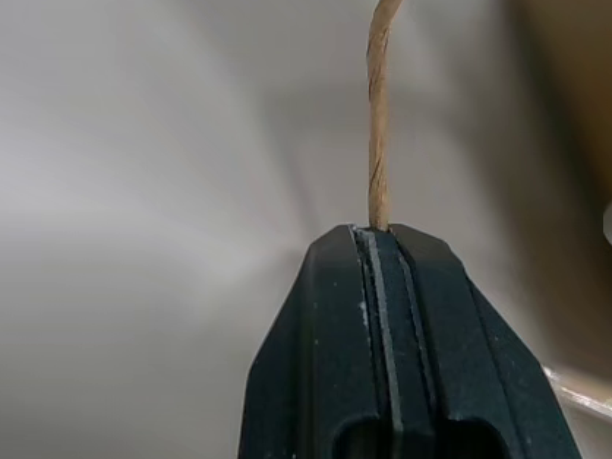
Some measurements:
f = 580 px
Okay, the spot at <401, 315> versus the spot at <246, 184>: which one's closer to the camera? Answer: spot at <401, 315>
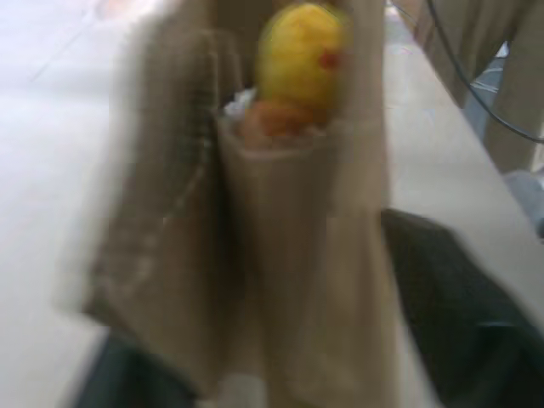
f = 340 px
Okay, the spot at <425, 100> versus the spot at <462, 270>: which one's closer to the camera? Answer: spot at <462, 270>
